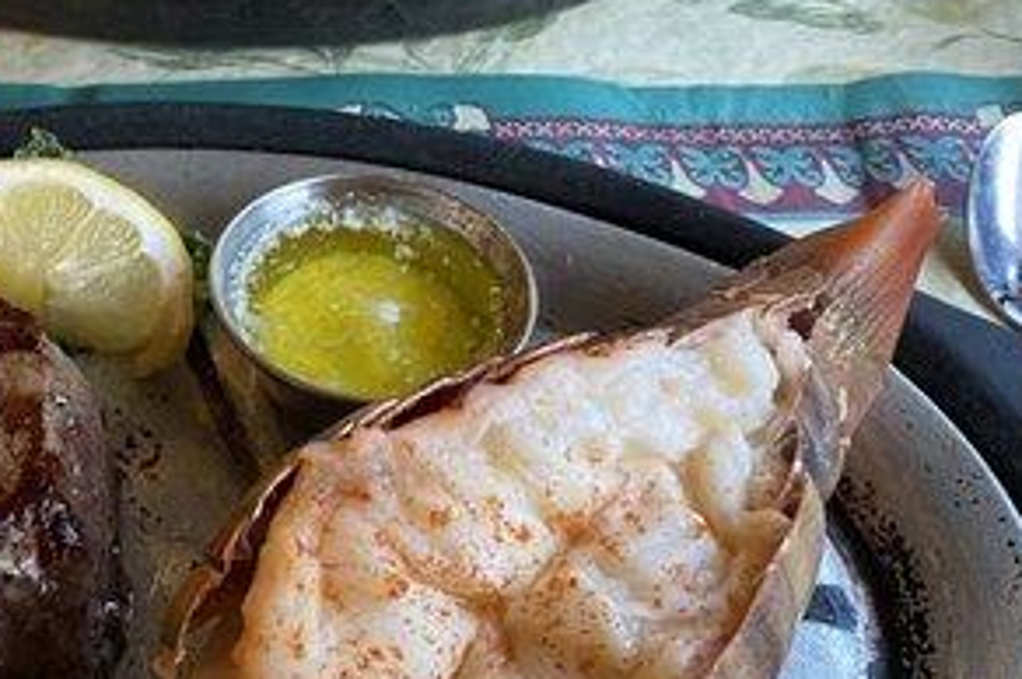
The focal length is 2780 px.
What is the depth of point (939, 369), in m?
0.52
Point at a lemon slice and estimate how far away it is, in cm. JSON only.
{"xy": [54, 253], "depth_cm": 53.7}
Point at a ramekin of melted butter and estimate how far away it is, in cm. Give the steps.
Location: (369, 288)
Opposite edges: (211, 281), (533, 295)
Size in the image = sqrt((533 - 211)^2 + (295 - 281)^2) = 322 px
True size ≈ 6.2 cm
Distance from the camera = focal length * true size / size in the image = 2780 * 6.2 / 322 = 53.5 cm
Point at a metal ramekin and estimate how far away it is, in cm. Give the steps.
Location: (358, 197)
Opposite edges: (211, 278), (519, 246)
Size in the image = sqrt((519 - 211)^2 + (278 - 246)^2) = 310 px
True size ≈ 6.0 cm
Distance from the camera = focal length * true size / size in the image = 2780 * 6.0 / 310 = 53.8 cm
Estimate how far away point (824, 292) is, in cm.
50.5
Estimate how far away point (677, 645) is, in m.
0.45
